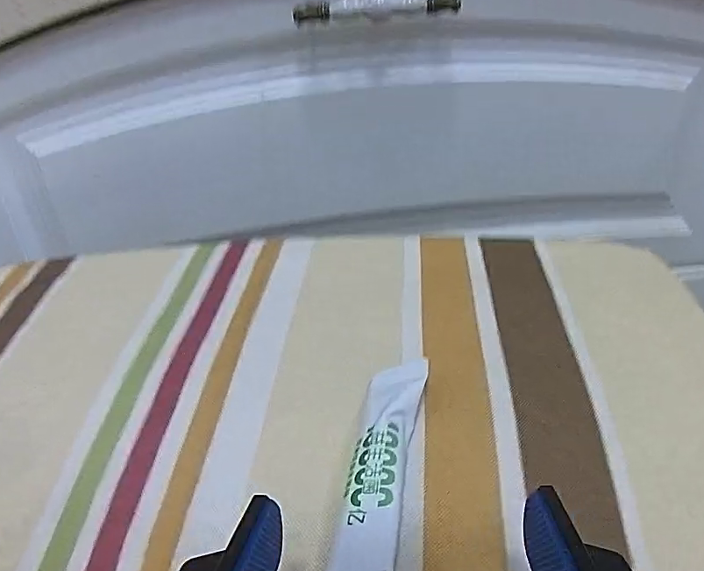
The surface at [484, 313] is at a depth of 23.3 cm.
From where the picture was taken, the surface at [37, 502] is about 16.7 cm away.
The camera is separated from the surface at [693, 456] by 15.3 cm.
